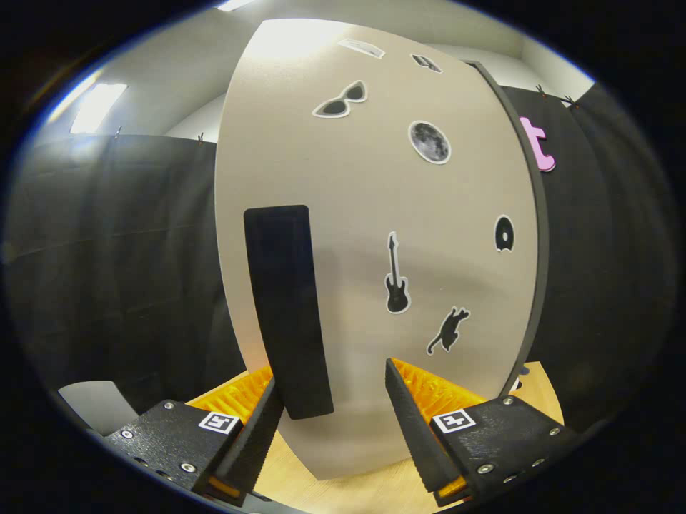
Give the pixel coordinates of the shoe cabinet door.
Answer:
[367, 215]

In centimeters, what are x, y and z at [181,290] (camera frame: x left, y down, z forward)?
(71.7, 16.6, 85.7)

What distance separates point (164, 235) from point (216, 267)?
0.333 m

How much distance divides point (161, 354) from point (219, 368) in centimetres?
34.2

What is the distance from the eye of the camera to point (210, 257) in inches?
40.16

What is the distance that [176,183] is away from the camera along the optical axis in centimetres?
83.3

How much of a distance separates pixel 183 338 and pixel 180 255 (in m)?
0.432

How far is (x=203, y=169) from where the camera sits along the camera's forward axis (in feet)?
3.152

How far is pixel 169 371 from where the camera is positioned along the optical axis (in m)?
0.695

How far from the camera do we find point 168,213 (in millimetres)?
808

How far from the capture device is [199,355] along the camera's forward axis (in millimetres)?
865

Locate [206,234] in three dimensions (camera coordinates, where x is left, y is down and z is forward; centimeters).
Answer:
(66.7, -13.3, 100.4)

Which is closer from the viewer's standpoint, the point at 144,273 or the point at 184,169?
the point at 144,273

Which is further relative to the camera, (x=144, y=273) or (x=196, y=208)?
(x=196, y=208)

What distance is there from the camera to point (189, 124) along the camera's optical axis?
1.783 meters

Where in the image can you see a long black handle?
(287,307)

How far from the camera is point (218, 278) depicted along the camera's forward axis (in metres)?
1.053

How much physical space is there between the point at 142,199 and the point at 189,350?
0.800 m
